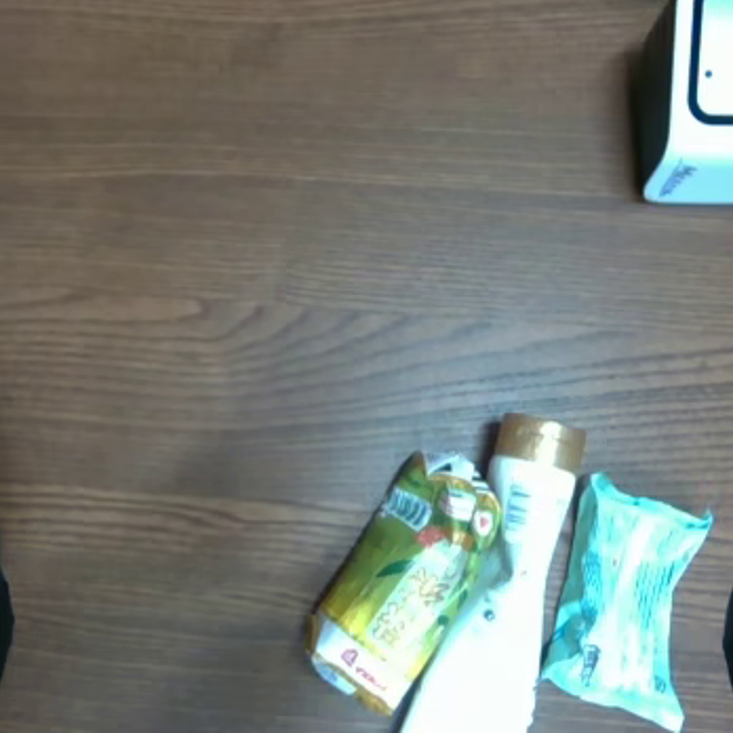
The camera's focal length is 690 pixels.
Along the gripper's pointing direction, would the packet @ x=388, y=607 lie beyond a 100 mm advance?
Yes
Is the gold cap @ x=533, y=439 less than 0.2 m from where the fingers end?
No
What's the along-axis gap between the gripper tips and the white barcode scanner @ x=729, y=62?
Approximately 367 mm
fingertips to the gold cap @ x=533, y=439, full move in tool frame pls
97 mm to the right / 134 mm down / 247 mm forward
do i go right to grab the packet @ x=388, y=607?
Yes
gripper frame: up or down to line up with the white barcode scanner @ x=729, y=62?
Up
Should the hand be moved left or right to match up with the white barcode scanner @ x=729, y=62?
Right
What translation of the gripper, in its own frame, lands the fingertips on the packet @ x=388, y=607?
17 mm to the right / 205 mm down / 194 mm forward
